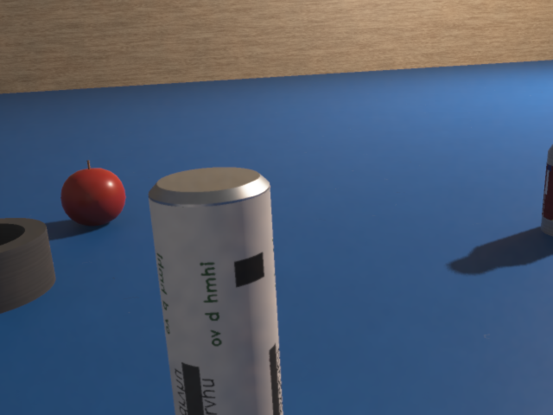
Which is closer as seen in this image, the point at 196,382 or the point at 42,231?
the point at 196,382

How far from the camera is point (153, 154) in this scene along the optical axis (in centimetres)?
103.9

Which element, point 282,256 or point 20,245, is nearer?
point 20,245

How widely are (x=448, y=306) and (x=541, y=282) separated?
0.290ft

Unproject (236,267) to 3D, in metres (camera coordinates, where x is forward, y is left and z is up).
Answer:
(0.224, 0.017, -0.025)

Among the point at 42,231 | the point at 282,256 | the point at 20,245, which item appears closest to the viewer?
the point at 20,245

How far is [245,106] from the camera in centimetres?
177.0

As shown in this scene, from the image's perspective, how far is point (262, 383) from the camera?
24.5 centimetres

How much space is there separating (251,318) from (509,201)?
0.489 metres

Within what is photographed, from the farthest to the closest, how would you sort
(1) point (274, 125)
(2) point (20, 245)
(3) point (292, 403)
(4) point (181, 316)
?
(1) point (274, 125) > (2) point (20, 245) > (3) point (292, 403) > (4) point (181, 316)

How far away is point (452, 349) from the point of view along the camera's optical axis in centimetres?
34.0

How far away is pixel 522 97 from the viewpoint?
162.4 cm

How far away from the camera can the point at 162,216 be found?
0.221m

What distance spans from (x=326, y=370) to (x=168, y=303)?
13.1 centimetres

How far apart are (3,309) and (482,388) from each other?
349 mm

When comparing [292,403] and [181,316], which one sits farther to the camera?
[292,403]

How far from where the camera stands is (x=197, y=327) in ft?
0.754

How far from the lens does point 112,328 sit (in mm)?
389

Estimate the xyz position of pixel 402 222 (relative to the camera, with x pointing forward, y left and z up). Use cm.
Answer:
(57.9, -13.4, -1.6)

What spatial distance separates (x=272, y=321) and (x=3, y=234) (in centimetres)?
34.5

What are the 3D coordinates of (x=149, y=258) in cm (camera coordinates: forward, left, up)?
(51.6, 12.0, -4.9)

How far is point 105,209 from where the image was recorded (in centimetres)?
59.9

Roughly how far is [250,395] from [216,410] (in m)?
0.016
